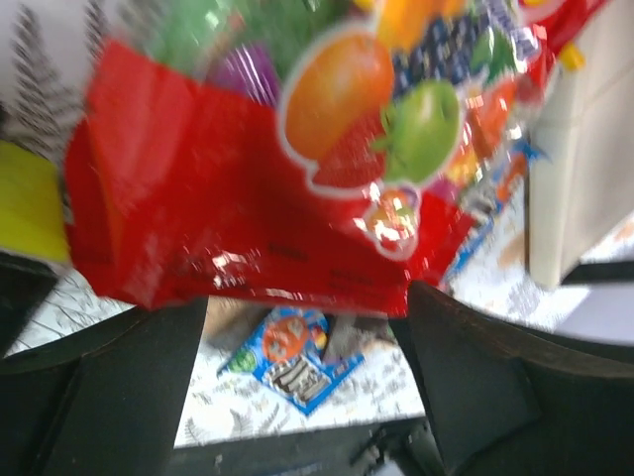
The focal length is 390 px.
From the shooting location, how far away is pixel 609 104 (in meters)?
0.244

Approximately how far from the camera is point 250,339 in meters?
0.207

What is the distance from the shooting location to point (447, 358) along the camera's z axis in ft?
0.349

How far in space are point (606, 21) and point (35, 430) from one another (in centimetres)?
28.1

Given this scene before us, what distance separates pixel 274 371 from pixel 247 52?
189 millimetres

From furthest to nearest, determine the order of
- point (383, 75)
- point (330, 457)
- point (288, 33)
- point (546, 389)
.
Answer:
point (330, 457), point (383, 75), point (288, 33), point (546, 389)

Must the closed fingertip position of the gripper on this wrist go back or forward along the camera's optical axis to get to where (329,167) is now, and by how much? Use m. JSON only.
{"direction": "back", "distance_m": 0.034}

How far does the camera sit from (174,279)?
9.9cm

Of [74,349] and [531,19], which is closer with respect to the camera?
[74,349]

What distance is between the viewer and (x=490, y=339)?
8.8cm

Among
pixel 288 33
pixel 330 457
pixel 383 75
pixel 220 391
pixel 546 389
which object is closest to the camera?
pixel 546 389

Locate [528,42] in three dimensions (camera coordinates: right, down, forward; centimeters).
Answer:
(7.0, -6.4, 12.2)

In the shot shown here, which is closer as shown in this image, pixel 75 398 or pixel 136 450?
pixel 75 398

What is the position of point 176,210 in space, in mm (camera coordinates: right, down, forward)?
(-30, -7, 88)

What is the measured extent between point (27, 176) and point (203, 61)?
0.065 m

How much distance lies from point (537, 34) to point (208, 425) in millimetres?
273

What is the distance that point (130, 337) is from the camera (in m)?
0.089

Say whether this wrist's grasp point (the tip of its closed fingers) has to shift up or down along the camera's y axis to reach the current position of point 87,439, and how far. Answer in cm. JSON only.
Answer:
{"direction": "down", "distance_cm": 1.9}

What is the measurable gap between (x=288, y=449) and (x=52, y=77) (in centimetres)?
34.5

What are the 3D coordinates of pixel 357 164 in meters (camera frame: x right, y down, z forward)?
(0.015, -0.024, 0.120)

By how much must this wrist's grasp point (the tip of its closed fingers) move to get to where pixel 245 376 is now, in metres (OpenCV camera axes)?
(-0.040, 0.068, 0.099)

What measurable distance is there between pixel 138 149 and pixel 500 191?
226 millimetres

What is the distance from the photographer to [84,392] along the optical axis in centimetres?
7.0

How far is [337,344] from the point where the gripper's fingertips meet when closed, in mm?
113

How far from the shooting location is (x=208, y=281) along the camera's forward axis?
107mm

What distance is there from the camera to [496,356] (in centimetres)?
7.8
